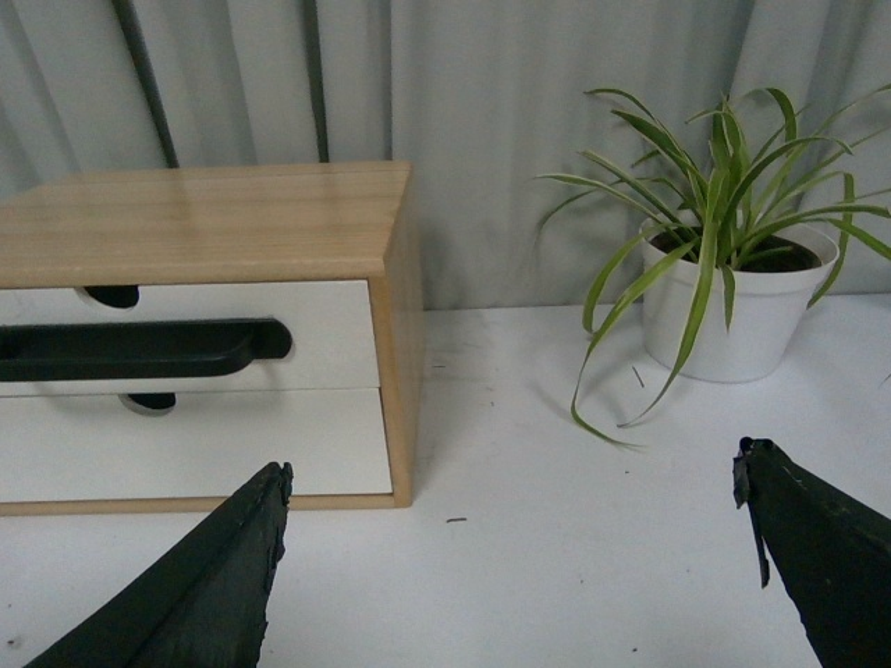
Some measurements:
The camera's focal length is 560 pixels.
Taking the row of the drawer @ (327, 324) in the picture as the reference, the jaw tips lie below it.
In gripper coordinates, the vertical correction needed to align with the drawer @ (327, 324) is 3.6in down.
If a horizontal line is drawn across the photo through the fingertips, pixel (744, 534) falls below it.
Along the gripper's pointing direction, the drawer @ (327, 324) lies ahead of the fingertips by 8.7in.
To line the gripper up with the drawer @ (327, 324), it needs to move 3.2in left.
